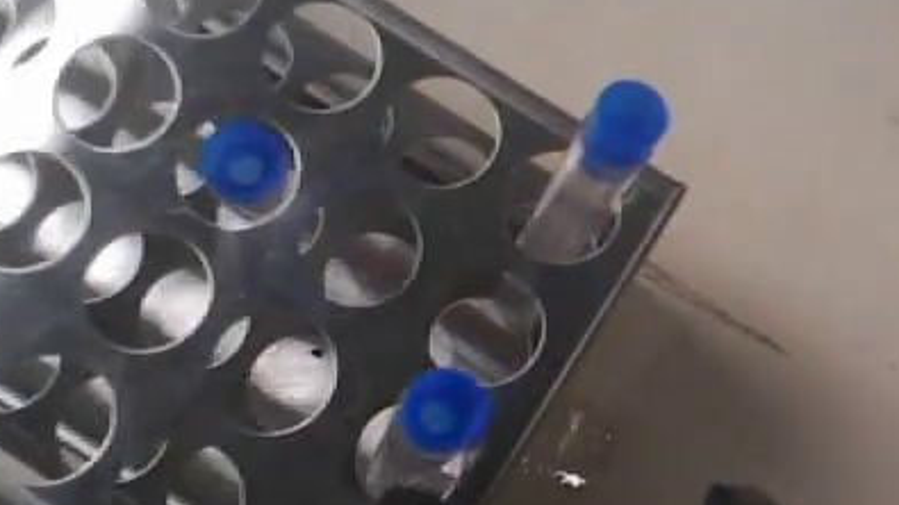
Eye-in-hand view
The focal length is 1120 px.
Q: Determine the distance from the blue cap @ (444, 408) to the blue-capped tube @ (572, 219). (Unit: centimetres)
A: A straight line from the blue cap @ (444, 408) to the blue-capped tube @ (572, 219) would be 5.6 cm long.
